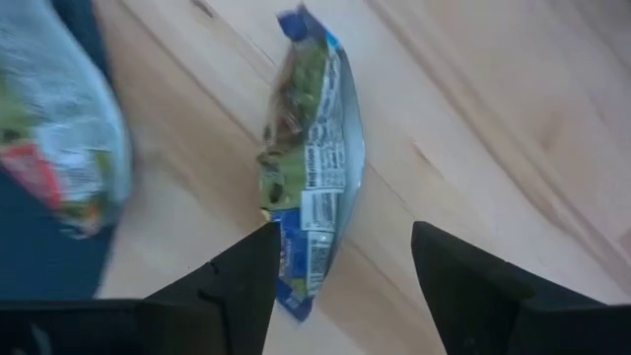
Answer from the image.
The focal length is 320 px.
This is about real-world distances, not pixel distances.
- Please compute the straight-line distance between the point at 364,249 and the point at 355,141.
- ~5.4cm
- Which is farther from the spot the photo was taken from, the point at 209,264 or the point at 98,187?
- the point at 98,187
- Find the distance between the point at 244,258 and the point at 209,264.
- ~0.8cm
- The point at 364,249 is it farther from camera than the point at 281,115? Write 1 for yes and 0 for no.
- 1
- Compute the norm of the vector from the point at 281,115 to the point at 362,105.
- ~4.0cm
